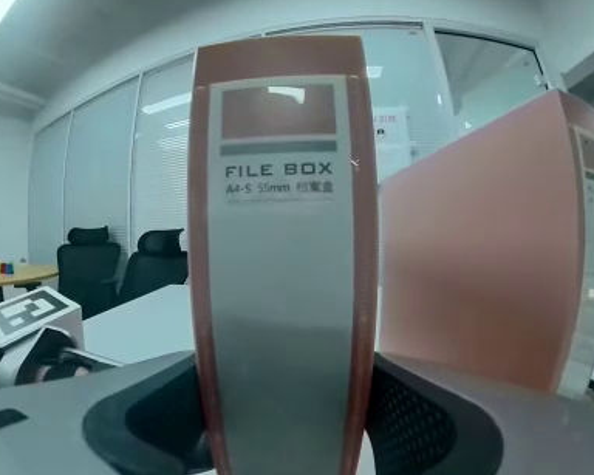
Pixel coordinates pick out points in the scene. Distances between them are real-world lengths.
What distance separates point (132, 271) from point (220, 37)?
5.861ft

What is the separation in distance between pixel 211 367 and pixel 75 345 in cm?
13.7

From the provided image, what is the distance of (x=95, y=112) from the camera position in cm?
163.7

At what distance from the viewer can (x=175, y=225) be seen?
58.28 inches

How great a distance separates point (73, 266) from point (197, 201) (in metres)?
2.033

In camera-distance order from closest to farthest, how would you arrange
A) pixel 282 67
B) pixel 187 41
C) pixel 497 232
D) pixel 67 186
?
pixel 282 67 < pixel 497 232 < pixel 187 41 < pixel 67 186

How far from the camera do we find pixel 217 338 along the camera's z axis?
0.070 m

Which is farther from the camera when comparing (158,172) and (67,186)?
(67,186)

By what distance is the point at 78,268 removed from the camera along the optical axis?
1.302 m

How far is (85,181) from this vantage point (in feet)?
5.438

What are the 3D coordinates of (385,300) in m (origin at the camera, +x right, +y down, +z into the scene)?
(0.117, 0.083, 0.292)

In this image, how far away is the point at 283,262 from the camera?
0.068 metres

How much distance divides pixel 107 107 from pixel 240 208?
2593mm

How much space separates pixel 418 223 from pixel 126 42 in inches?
115.56

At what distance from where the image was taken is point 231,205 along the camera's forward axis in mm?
67

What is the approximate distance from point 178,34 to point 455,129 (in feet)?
7.242

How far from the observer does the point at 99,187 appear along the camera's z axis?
5.319 ft

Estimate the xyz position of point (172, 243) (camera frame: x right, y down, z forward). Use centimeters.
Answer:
(-72.0, 3.6, 124.7)

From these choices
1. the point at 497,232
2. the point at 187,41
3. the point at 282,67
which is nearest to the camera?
the point at 282,67

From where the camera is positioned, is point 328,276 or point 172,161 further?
point 172,161

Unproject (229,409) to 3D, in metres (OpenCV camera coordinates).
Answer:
(-0.024, 0.063, 0.071)

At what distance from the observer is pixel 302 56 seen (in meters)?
0.066

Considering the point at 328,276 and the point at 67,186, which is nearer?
the point at 328,276
